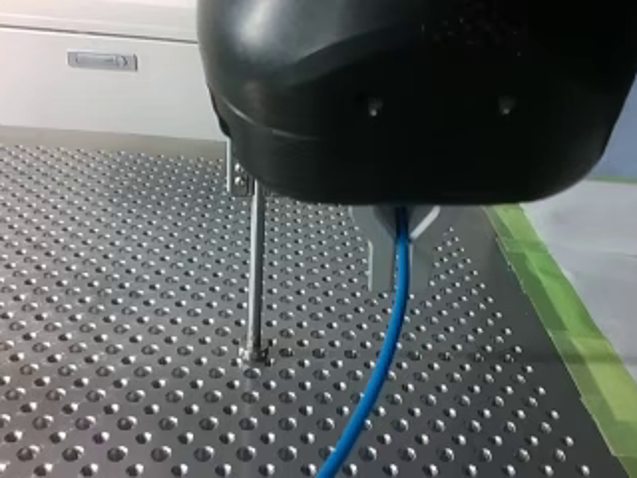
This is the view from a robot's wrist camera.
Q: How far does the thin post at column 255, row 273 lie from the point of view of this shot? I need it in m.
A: 0.339
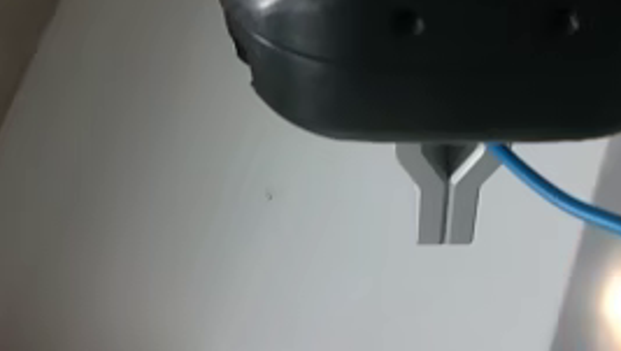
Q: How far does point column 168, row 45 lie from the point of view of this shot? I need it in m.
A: 1.793
